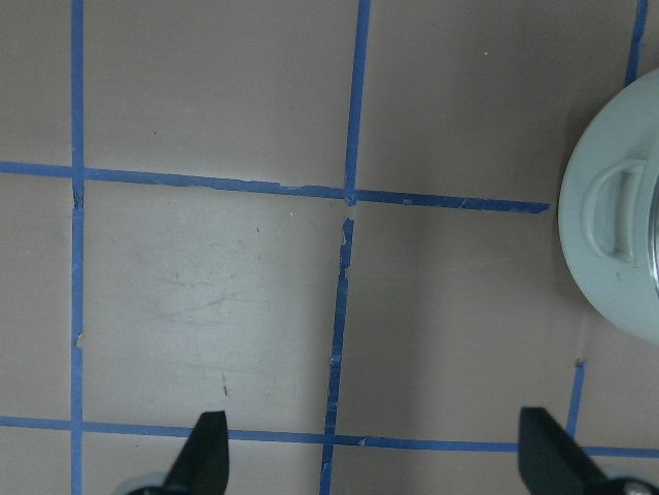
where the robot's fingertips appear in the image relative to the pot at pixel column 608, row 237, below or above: below
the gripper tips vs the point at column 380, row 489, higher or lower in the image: higher
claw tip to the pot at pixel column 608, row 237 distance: 261 mm
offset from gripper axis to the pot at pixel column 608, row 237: right by 180 mm, up by 45 mm
